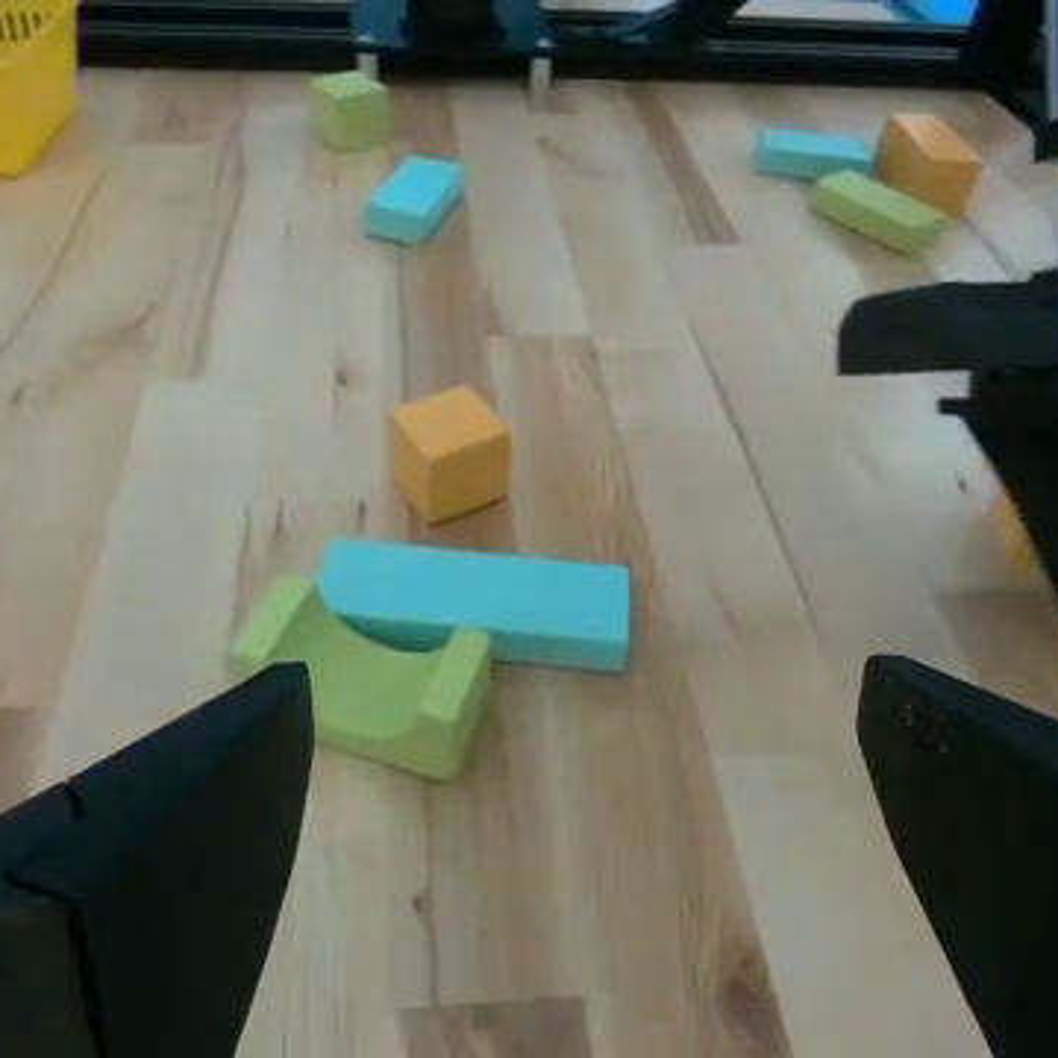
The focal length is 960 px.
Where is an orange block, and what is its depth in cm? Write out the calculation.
Pixel: (451, 442)
Opposite edges: (391, 473), (508, 434)
Span in pixels = √((508 - 391)² + (473 - 434)²) = 123 px
True span ≈ 4.1 cm
Distance from the camera = focal length · true span / span in pixels = 960 · 4.1 / 123 = 32.0 cm
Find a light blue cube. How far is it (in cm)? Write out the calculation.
Pixel: (803, 157)
Opposite edges: (757, 150), (871, 161)
Span in pixels = √((871 - 757)² + (161 - 150)²) = 115 px
True span ≈ 6.2 cm
Distance from the camera = focal length · true span / span in pixels = 960 · 6.2 / 115 = 51.8 cm
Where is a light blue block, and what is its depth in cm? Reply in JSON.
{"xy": [412, 201], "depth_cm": 44.5}
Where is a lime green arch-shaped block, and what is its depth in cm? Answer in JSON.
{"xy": [401, 700], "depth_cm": 25.3}
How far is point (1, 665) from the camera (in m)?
0.265
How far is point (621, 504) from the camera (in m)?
0.329
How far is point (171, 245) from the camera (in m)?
0.433
